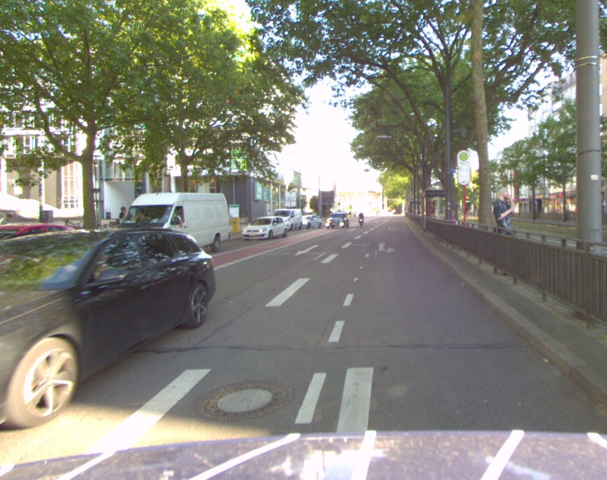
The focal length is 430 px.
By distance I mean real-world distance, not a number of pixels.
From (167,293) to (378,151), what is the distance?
126 feet

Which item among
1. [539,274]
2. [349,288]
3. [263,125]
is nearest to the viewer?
[539,274]

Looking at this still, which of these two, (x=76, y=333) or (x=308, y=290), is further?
(x=308, y=290)

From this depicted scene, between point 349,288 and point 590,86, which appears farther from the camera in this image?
point 349,288

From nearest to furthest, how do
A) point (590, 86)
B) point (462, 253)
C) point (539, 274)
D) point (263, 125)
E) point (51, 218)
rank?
point (590, 86) → point (539, 274) → point (462, 253) → point (263, 125) → point (51, 218)

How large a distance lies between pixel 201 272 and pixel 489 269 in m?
5.95

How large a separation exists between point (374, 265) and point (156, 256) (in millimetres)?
8347

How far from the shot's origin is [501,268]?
8.09 metres

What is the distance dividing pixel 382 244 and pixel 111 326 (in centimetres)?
1720

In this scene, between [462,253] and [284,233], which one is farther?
[284,233]

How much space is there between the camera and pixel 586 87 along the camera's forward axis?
15.0ft

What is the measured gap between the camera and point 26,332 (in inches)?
143

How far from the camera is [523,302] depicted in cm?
664

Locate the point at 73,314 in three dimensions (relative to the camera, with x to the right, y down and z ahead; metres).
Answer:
(-1.89, 0.61, 4.09)

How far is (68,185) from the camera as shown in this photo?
70.4 m

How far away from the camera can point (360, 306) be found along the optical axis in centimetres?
767

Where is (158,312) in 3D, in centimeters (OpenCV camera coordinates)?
(-160, 81, 537)

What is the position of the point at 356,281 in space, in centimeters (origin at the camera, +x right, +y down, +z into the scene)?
(136, 97, 1044)

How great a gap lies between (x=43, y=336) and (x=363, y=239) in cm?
2177

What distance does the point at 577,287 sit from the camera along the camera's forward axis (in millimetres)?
4742

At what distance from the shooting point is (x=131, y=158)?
34771 mm

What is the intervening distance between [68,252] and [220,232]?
15034mm

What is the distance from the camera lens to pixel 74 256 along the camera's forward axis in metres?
4.74
